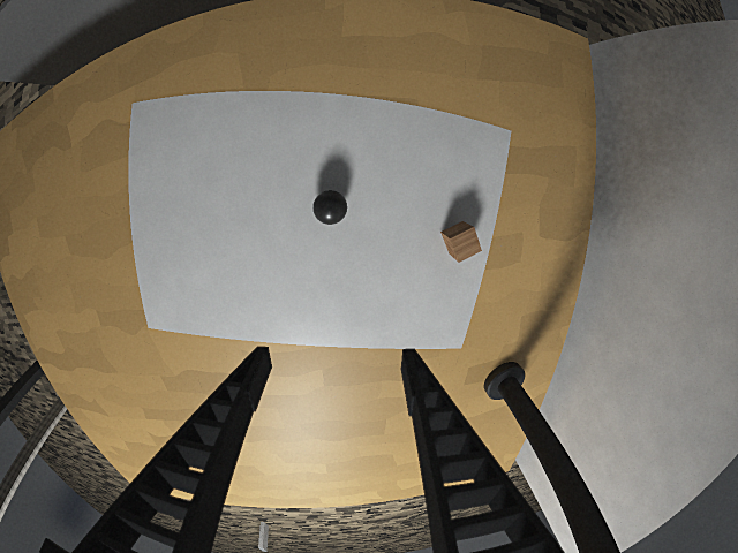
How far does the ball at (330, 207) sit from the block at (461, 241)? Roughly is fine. about 176 mm
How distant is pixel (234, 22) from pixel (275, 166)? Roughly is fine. about 223 mm
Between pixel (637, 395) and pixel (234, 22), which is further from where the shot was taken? pixel (637, 395)
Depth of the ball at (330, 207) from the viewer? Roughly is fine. about 334 mm
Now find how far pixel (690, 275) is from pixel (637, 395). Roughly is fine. about 244 mm
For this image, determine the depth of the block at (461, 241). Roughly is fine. about 375 mm
